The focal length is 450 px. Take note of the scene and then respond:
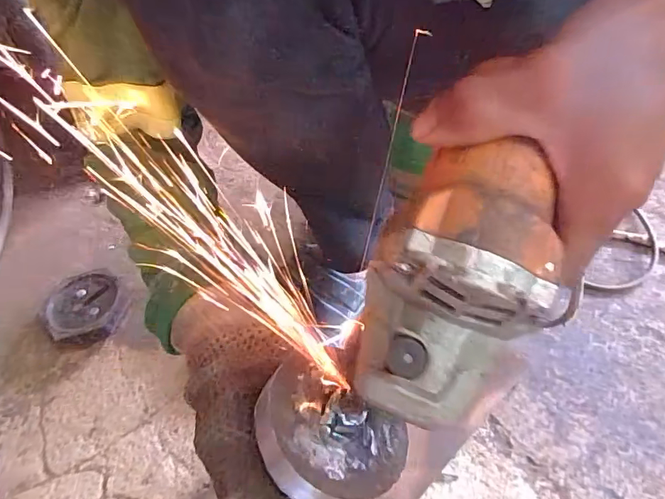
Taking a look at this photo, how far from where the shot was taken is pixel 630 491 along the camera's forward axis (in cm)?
41.4

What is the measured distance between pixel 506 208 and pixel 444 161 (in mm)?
38

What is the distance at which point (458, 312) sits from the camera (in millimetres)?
179

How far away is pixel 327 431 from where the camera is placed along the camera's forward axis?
0.220 meters

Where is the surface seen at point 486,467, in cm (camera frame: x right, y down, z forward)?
(14.6, 20.7, 43.4)

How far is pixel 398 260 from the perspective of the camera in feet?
0.575

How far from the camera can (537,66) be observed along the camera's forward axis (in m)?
0.167

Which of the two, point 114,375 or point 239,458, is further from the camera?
point 114,375

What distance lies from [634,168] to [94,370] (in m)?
0.547

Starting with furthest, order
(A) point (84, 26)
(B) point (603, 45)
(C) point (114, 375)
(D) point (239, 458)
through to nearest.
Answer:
1. (C) point (114, 375)
2. (A) point (84, 26)
3. (D) point (239, 458)
4. (B) point (603, 45)

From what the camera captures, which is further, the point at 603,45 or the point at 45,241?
the point at 45,241

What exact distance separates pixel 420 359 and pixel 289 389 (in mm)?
79

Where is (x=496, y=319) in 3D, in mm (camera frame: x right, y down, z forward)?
(64, 27, 177)

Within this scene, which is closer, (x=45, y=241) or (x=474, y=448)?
(x=474, y=448)

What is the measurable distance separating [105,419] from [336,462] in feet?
1.223

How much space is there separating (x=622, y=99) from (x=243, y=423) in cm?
22.1

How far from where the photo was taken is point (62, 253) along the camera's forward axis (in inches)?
25.61

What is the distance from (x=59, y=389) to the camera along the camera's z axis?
1.662 feet

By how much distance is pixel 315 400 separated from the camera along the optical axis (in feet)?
0.749

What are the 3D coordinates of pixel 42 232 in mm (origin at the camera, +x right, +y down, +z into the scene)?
(-440, -26, 666)

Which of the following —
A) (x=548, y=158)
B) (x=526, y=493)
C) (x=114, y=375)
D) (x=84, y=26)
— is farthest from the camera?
(x=114, y=375)

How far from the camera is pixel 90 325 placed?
1.722 ft

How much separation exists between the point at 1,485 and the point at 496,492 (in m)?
0.478
